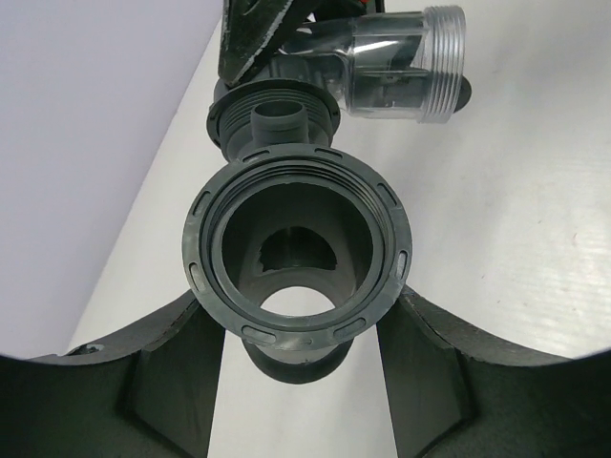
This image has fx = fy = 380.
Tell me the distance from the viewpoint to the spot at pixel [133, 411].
7 cm.
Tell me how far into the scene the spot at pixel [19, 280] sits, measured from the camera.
57 cm.
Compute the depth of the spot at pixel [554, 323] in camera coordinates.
27 cm.
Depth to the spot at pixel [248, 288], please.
15 cm.
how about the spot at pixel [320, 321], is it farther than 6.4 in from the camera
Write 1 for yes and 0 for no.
0
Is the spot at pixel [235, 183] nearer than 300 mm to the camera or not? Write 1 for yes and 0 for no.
1
